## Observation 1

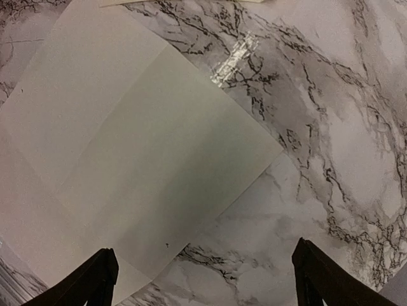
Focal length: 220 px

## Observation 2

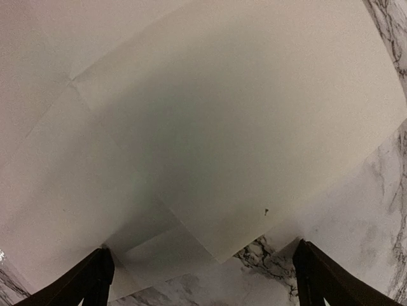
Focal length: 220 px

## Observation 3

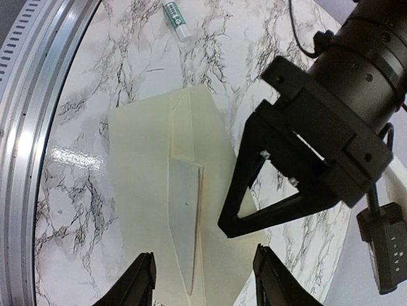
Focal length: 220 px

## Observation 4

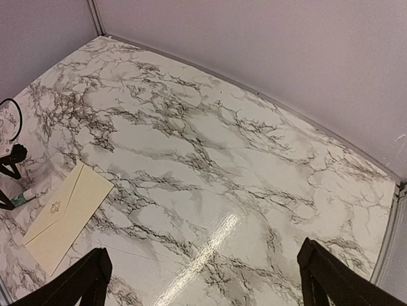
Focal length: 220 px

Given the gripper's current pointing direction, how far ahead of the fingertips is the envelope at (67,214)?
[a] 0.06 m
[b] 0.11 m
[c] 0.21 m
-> [c] 0.21 m
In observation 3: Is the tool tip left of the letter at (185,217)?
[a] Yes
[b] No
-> [b] No
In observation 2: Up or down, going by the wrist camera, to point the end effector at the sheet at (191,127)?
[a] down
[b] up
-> [b] up
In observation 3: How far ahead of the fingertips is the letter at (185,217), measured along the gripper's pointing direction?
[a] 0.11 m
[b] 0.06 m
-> [b] 0.06 m
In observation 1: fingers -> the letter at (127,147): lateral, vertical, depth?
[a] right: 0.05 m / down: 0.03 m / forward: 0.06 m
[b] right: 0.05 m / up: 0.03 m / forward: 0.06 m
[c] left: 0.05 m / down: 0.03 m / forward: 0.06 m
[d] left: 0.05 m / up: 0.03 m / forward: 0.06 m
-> [d] left: 0.05 m / up: 0.03 m / forward: 0.06 m
